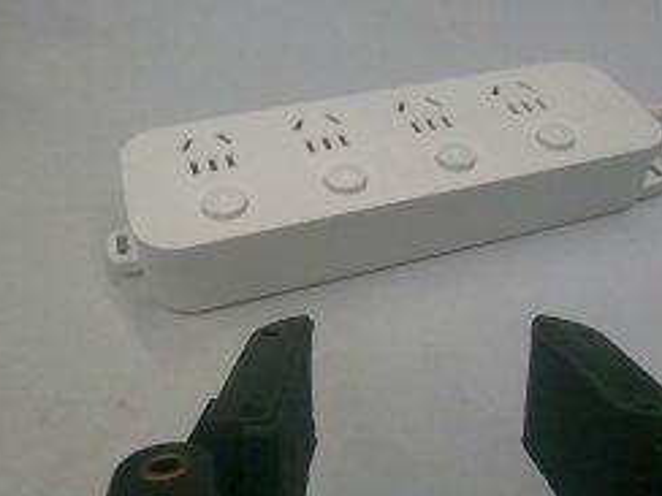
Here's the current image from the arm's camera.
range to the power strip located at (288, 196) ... 0.198 metres
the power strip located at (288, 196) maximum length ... 0.200 metres
